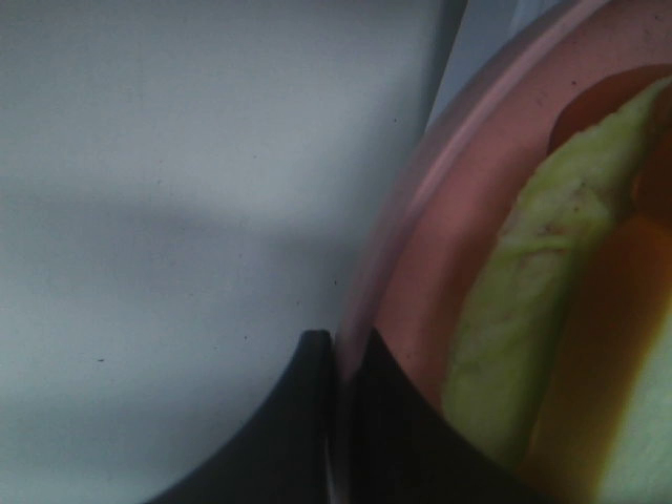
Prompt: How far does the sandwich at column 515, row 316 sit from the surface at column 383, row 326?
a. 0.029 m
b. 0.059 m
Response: a. 0.029 m

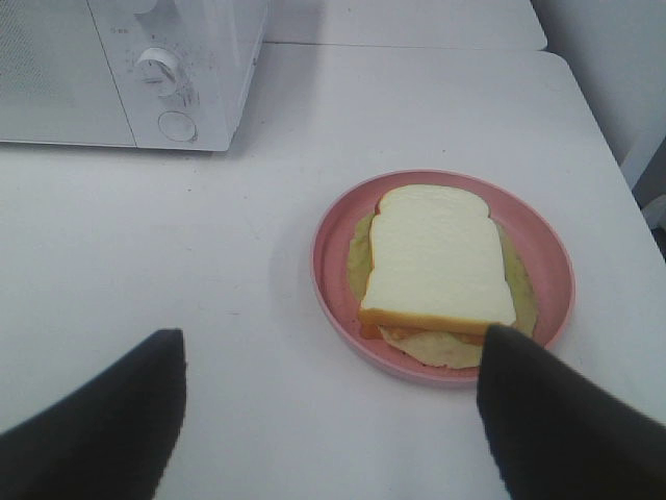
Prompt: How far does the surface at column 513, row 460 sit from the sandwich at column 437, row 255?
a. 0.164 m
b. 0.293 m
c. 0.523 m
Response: b. 0.293 m

